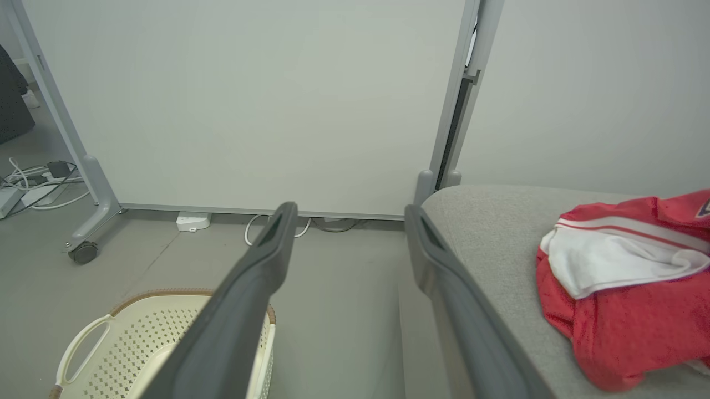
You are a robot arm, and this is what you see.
**Question:** What depth would a depth sensor at the camera report for the spot at (557, 204)?
**Answer:** 40.3cm

**Question:** In this image, is the spot at (431, 95) over 150cm away from the camera? (Y/N)
**Answer:** N

**Question:** how far between the spot at (240, 80) and the spot at (156, 101)
**Answer:** 22.5cm

**Question:** what depth is the spot at (240, 80) at
**Answer:** 61.5cm

**Question:** Between the spot at (416, 70) and the spot at (348, 217), which is further from where the shot was taken?
**Answer:** The spot at (348, 217)

